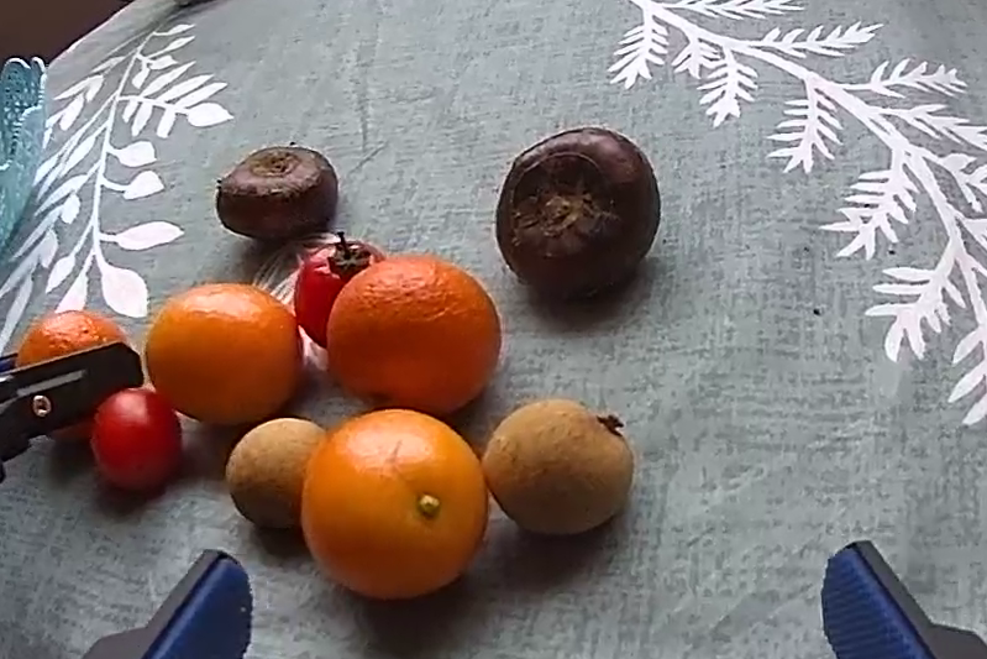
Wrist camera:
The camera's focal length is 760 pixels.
**Question:** Suppose the smaller orange seen at (x=395, y=498) stays put and the small red tomato-like fruit seen at (x=135, y=432) is blown away from it. Would the small red tomato-like fruit seen at (x=135, y=432) drift to the right in the photo?
**Answer:** no

**Question:** Which side of the smaller orange seen at (x=395, y=498) needs a block so the large dark purple-brown round fruit seen at (x=581, y=197) can't slide sideways into it, right or left, from the camera's view?
**Answer:** right

**Question:** Would tapping the small red tomato-like fruit seen at (x=135, y=432) from the right move it closer to the middle of the image?
**Answer:** no

**Question:** Using the usual image convention with the origin at the top-left corner, which has a greater row index: the small red tomato-like fruit seen at (x=135, y=432) or the large dark purple-brown round fruit seen at (x=581, y=197)?
**Answer:** the small red tomato-like fruit

